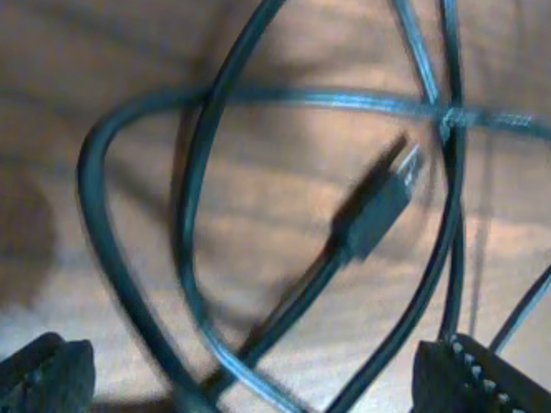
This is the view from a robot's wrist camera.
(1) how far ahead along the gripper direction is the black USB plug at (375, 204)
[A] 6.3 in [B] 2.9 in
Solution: B
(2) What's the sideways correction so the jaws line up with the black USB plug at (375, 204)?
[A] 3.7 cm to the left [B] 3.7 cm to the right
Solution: B
